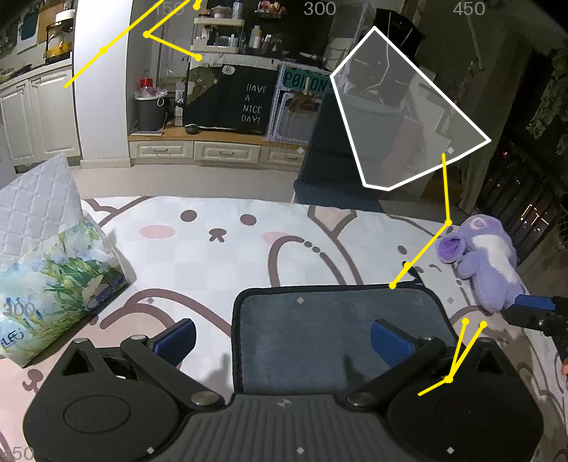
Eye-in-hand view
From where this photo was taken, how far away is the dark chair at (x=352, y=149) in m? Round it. 1.01 m
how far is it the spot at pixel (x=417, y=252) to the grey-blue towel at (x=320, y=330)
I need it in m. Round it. 0.26 m
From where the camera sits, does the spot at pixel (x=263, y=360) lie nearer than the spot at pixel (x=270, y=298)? yes
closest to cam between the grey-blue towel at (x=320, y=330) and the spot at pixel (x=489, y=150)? the grey-blue towel at (x=320, y=330)
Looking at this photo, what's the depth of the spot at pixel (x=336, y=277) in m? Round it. 0.35 m
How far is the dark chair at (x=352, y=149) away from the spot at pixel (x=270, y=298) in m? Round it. 0.92 m
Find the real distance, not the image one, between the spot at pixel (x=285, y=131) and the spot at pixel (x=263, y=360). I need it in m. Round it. 1.82 m
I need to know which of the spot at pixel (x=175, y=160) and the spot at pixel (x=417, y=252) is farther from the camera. the spot at pixel (x=175, y=160)
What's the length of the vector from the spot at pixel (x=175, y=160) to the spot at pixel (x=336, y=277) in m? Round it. 1.81 m
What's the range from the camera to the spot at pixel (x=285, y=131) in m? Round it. 1.75 m
